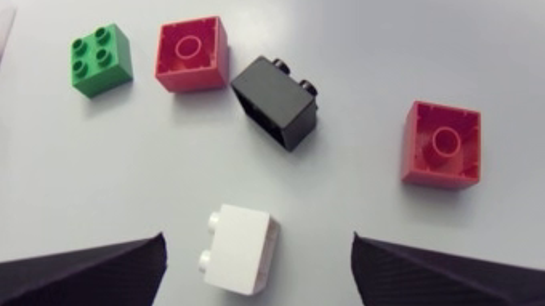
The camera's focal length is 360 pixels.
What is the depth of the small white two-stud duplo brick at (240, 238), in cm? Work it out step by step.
True size ≈ 3.2 cm
Edge pixels: (228, 290), (248, 209)
Apparent size = √((248 - 228)² + (290 - 209)²) = 83 px
Depth = focal length · true size / apparent size = 360 · 3.2 / 83 = 13.9 cm
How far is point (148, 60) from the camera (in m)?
0.200
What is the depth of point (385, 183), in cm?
15.8
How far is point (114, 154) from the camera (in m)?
0.186
